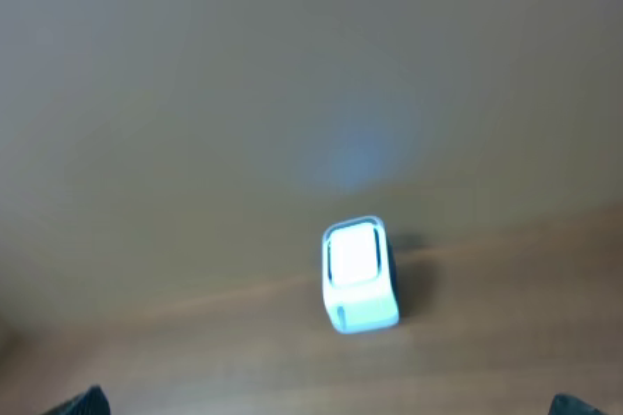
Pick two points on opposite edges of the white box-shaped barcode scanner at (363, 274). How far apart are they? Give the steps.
Real span: about 9.5 cm
Opposite edges: (322, 277), (394, 272)
Span in the image = sqrt((394 - 322)^2 + (277 - 272)^2) = 72 px
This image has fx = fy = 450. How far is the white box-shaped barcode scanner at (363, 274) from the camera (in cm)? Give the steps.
Depth = focal length * real span / span in the image = 450 * 9.5 / 72 = 59.4 cm
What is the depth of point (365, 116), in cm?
57.5
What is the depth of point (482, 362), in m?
0.483
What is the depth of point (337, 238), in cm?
62.3
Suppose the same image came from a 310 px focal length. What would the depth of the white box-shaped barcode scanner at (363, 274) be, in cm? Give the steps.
Depth = focal length * real span / span in the image = 310 * 9.5 / 72 = 40.9 cm
